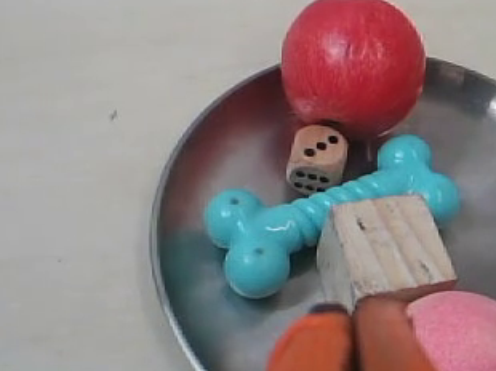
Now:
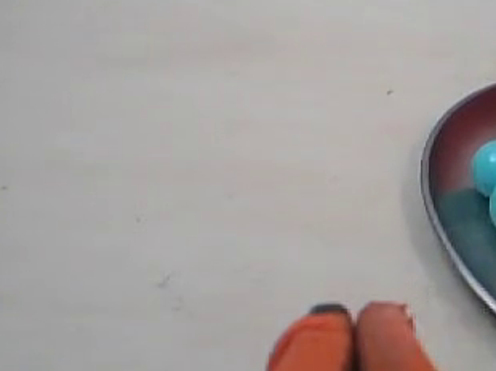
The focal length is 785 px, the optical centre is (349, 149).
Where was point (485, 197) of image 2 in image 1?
[220, 249]
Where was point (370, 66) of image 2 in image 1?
[88, 79]
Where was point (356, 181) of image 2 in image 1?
[83, 258]
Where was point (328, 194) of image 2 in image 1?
[53, 285]
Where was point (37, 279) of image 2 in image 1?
out of view
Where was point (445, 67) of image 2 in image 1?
[174, 63]
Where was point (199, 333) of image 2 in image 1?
out of view
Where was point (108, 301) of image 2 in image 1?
out of view
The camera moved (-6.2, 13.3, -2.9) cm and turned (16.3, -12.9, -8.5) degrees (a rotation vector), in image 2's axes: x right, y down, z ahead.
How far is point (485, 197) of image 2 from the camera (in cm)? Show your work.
Same point in image 1: (220, 249)
Lens distortion: small
With the camera's turn undone = (220, 249) rotated by (-16.3, 12.9, 8.5) degrees = (364, 479)
Disparity in y = 479 − 197 = 282 px
Pixels from centre = 479 − 149 = 330 px
Depth = (focal length × move down − pixels from centre × move ahead) ÷ disparity = (785 × 13.3 − 330 × (-2.9)) ÷ 282 = (10440.5 − (-957)) ÷ 282 = 11397.5 ÷ 282 = 40.4 cm
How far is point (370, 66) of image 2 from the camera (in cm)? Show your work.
Same point in image 1: (88, 79)
Lens distortion: small
With the camera's turn undone = (88, 79) rotated by (-16.3, 12.9, 8.5) degrees = (269, 279)
Disparity in y = 279 − 66 = 213 px
Pixels from centre = 279 − 149 = 130 px
Depth = (focal length × move down − pixels from centre × move ahead) ÷ disparity = (785 × 13.3 − 130 × (-2.9)) ÷ 213 = (10440.5 − (-377)) ÷ 213 = 10817.5 ÷ 213 = 50.8 cm
